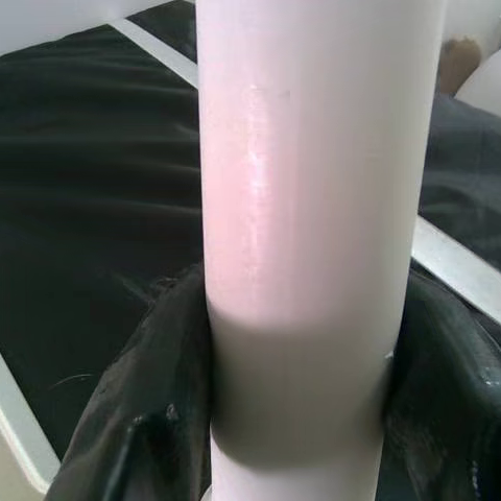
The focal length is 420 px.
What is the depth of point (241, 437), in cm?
7.2
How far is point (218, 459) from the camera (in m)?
0.079
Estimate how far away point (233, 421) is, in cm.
7.3
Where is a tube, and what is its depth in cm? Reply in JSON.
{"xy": [315, 88], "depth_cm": 5.5}
